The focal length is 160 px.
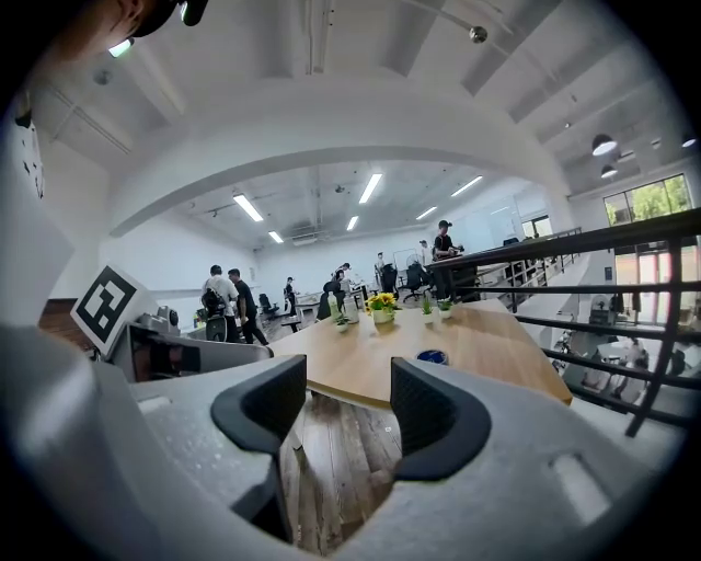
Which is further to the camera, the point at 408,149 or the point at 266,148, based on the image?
the point at 408,149

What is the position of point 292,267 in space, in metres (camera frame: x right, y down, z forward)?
(-1.941, -0.366, 5.525)

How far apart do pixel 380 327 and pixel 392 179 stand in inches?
168.18

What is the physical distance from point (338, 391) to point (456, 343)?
1.330ft

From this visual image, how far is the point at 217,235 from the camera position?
148.71 inches

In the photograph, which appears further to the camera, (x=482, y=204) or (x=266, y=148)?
(x=482, y=204)

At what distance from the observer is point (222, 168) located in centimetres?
105.7

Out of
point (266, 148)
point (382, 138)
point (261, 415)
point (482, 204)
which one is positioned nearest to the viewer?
point (261, 415)

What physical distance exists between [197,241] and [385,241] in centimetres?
551.4

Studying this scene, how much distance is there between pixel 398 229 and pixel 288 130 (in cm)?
524.7

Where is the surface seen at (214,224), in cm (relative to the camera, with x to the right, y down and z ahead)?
(-355.4, -143.2, 353.9)

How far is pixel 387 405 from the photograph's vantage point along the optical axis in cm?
32.5

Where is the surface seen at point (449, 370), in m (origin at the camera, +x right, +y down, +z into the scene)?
(0.048, 0.044, 0.067)

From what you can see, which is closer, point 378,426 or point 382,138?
point 378,426

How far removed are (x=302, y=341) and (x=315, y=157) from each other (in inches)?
58.40

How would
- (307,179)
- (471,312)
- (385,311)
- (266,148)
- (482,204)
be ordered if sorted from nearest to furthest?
1. (471,312)
2. (385,311)
3. (266,148)
4. (307,179)
5. (482,204)

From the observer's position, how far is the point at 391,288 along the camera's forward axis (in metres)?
3.464

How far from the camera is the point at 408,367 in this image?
0.254 ft

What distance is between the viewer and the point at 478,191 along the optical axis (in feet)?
13.665

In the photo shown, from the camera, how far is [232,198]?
3.022 metres

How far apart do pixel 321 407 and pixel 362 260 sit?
4880 millimetres

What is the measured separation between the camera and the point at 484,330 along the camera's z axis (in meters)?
0.491

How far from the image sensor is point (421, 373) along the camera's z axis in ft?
0.227
